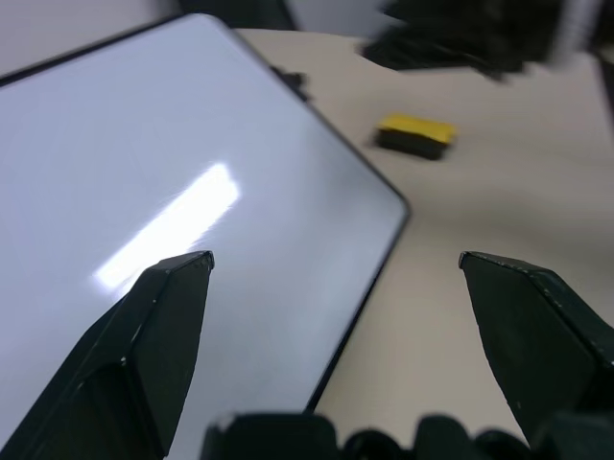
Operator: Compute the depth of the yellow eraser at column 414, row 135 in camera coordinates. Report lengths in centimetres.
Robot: Somewhere near 34.5 centimetres.
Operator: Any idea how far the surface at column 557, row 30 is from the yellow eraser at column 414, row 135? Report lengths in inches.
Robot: About 6.3 inches apart.
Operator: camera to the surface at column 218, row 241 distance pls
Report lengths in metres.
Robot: Roughly 0.182 metres.
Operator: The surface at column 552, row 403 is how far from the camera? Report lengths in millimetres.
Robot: Close to 67 millimetres.
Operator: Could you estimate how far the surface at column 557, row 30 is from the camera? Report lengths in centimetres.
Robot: Maybe 18.9 centimetres.
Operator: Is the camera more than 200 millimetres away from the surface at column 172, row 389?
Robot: Nope
